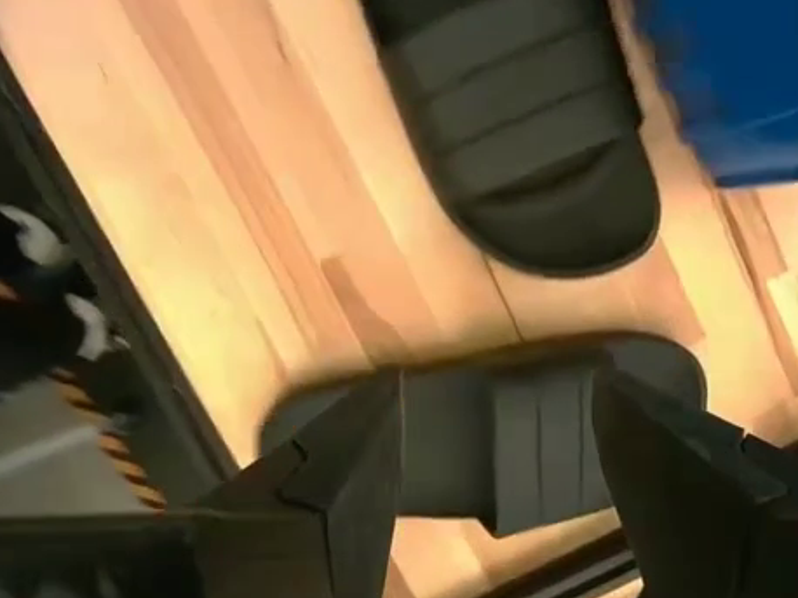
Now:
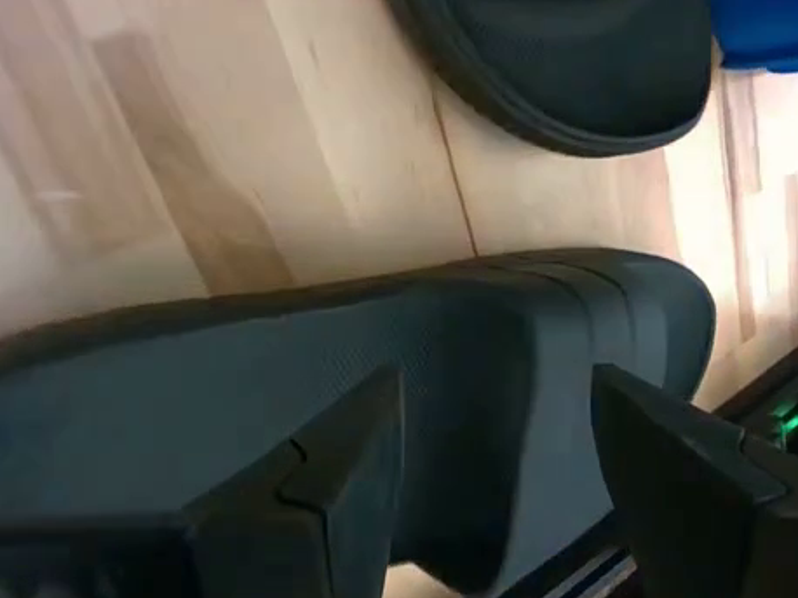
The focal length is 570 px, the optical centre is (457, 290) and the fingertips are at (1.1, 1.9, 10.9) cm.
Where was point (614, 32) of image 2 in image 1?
[580, 203]
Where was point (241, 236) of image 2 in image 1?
[387, 340]
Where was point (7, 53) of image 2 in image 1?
[291, 273]
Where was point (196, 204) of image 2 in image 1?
[365, 328]
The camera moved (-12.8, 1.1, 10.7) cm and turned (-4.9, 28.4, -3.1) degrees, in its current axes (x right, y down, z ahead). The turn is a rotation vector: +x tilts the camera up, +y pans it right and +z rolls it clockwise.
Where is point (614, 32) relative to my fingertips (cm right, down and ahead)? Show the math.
Same point in image 1: (580, 203)
Lens distortion: small
Without the rotation = (580, 203) rotated by (4.9, -28.4, 3.1) degrees = (297, 149)
Parallax in x = 297 - 614 = -317 px
Pixels from centre = 297 - 457 = -160 px
Depth = (focal length * move right - pixels from centre * move ahead) / parallax = (570 * (-12.8) - (-160) * 10.7) / (-317) = (-7296 - (-1712)) / (-317) = -5584 / (-317) = 17.6 cm
Right of the camera = (x - centre x) * depth / focal length = (614 - 457) * 17.6 / 570 = 4.8 cm
Down from the camera = (y - centre y) * depth / focal length = (32 - 290) * 17.6 / 570 = -8.0 cm
Offset = (right, down, depth) - fingertips = (4.8, -8.0, 17.6) - (1.1, 1.9, 10.9) = (3.7, -9.9, 6.7) cm
Between the fingers? no
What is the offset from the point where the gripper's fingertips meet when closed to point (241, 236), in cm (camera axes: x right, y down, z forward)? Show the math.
Same point in image 1: (387, 340)
Lens distortion: small
Without the rotation = (387, 340) rotated by (4.9, -28.4, 3.1) degrees = (51, 282)
Parallax in x = 51 - 241 = -190 px
Pixels from centre = 51 - 457 = -406 px
Depth = (focal length * move right - pixels from centre * move ahead) / parallax = (570 * (-12.8) - (-406) * 10.7) / (-190) = (-7296 - (-4344.2)) / (-190) = -2951.8 / (-190) = 15.5 cm
Right of the camera = (x - centre x) * depth / focal length = (241 - 457) * 15.5 / 570 = -5.9 cm
Down from the camera = (y - centre y) * depth / focal length = (236 - 290) * 15.5 / 570 = -1.5 cm
Offset = (right, down, depth) - fingertips = (-5.9, -1.5, 15.5) - (1.1, 1.9, 10.9) = (-7.0, -3.4, 4.6) cm
Between the fingers? no
